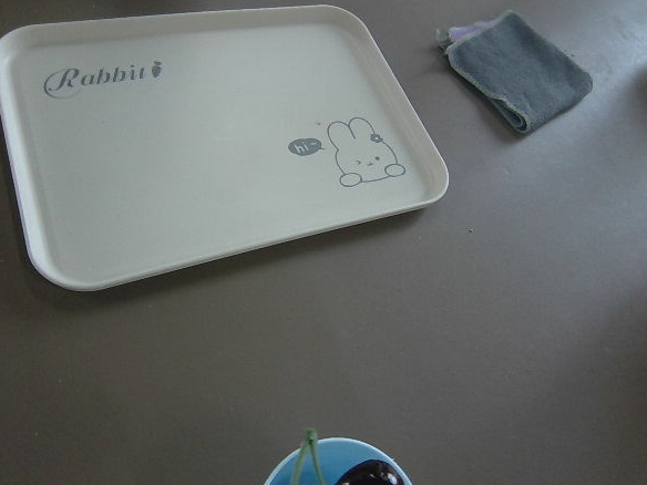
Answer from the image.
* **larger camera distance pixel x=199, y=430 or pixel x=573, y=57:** Pixel x=573, y=57
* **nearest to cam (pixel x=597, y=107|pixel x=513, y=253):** Pixel x=513, y=253
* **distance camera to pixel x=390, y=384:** 33.5 cm
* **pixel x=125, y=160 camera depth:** 36.1 cm
